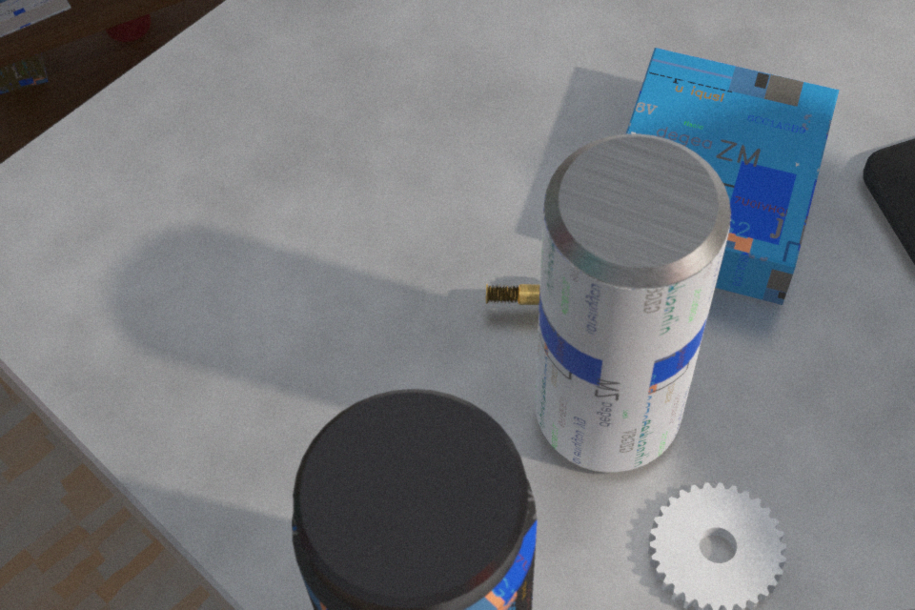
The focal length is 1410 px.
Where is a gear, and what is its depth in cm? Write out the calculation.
Pixel: (729, 523)
Opposite edges: (649, 546), (785, 546)
Size in pixels = 785 - 649 = 136 px
True size: about 4.6 cm
Distance from the camera = focal length * true size / size in pixels = 1410 * 4.6 / 136 = 47.7 cm
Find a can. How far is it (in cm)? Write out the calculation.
Pixel: (624, 296)
Opposite edges: (540, 282), (705, 323)
Size in pixels = sqrt((705 - 540)^2 + (323 - 282)^2) = 170 px
True size: about 5.1 cm
Distance from the camera = focal length * true size / size in pixels = 1410 * 5.1 / 170 = 42.3 cm
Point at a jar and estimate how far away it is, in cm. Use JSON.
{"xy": [414, 509], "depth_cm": 35.2}
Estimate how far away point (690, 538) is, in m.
0.48
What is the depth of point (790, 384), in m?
0.52
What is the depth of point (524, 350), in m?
0.53
